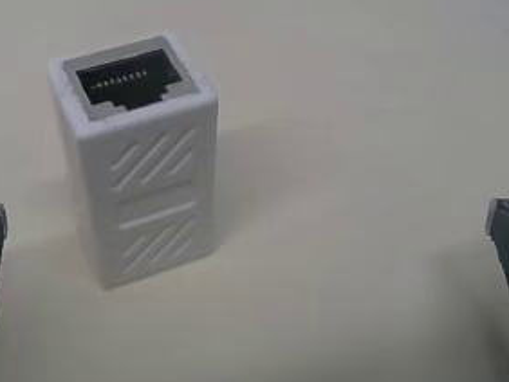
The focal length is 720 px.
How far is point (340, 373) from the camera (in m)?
0.105
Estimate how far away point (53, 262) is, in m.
0.119
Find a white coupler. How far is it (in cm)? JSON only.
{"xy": [139, 159], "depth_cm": 9.9}
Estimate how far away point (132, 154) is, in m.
0.098
